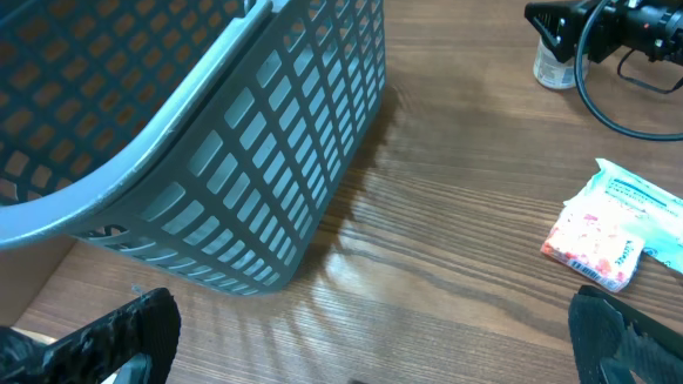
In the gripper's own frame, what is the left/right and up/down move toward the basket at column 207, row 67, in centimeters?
left by 8.4 cm and up by 3.7 cm

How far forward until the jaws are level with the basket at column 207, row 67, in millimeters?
about 121 mm

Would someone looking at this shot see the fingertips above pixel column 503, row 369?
yes

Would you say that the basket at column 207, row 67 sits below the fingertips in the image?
no

